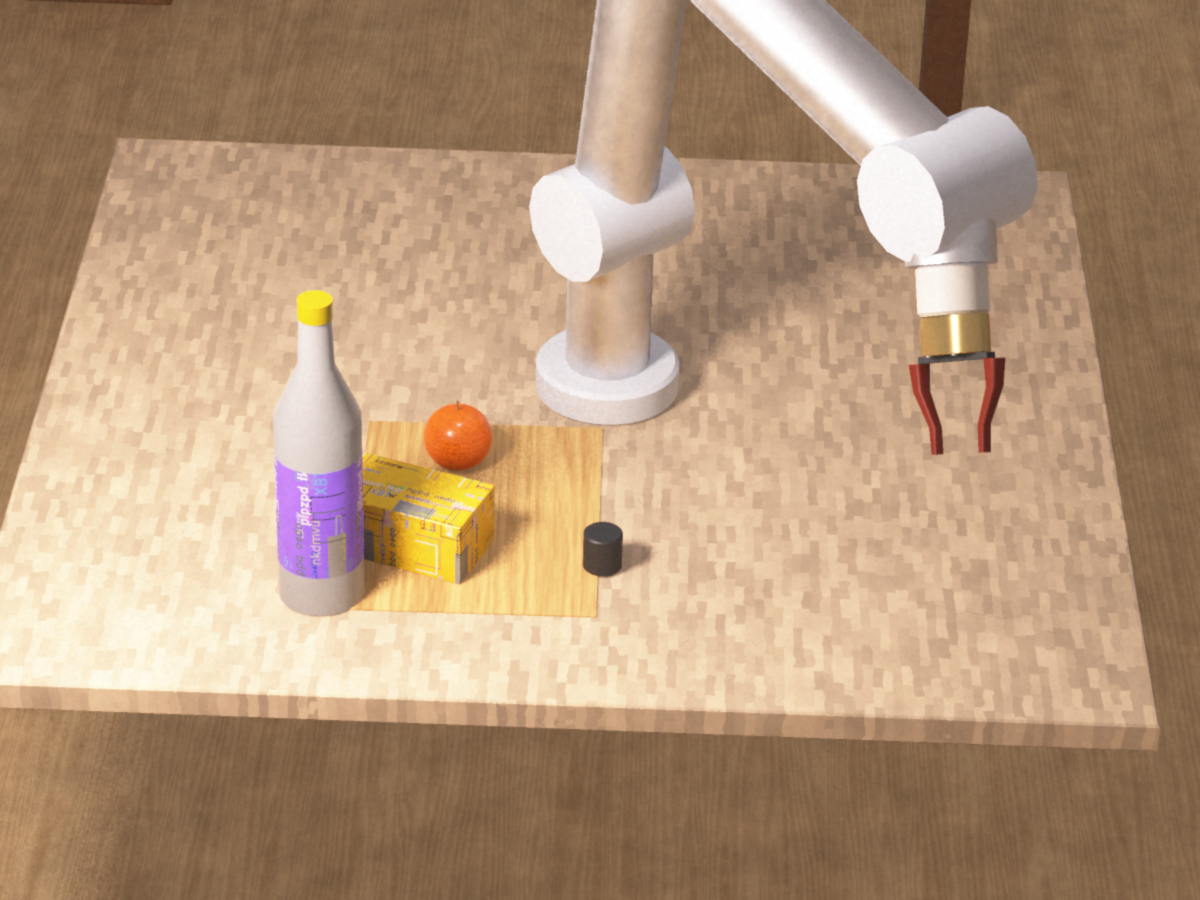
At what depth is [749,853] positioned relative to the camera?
394.9 cm

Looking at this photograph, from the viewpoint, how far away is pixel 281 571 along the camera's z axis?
122.56 inches

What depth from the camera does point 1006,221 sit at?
10.067ft

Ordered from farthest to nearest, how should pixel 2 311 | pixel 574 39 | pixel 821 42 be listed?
1. pixel 574 39
2. pixel 2 311
3. pixel 821 42

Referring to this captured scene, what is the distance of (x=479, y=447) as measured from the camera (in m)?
3.283

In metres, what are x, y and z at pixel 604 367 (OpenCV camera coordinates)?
(0.004, -0.078, 3.377)

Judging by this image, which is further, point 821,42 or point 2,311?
point 2,311

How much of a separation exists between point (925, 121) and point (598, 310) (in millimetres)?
444

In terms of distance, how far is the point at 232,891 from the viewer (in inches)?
152.55

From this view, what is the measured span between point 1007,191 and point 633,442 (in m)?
0.503

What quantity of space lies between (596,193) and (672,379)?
227 millimetres

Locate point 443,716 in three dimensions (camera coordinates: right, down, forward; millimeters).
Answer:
(-134, 228, 3032)

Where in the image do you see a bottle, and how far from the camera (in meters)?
(318, 474), 3.033 meters

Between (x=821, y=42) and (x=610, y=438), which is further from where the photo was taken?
(x=610, y=438)

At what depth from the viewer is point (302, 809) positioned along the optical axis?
399.4 cm

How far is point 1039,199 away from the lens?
3.771 metres

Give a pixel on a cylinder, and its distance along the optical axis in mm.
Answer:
[602, 549], 3157 mm

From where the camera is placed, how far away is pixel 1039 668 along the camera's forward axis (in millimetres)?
3079

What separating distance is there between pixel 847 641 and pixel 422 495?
1.314 ft
